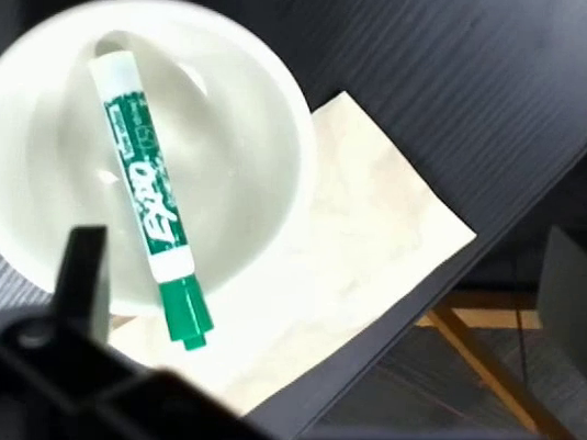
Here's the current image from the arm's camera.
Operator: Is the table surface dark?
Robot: Yes, it is dark.
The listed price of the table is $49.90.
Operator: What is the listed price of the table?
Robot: $49.90
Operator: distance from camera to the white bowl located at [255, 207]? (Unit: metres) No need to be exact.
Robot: 0.34 meters.
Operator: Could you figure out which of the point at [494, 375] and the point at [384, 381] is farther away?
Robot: The point at [384, 381].
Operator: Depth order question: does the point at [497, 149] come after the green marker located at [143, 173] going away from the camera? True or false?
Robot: True.
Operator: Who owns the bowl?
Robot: The photo can't tell me that.
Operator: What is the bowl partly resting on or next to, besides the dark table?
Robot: The bowl is next to and partly over a pale cloth or sheet of paper.
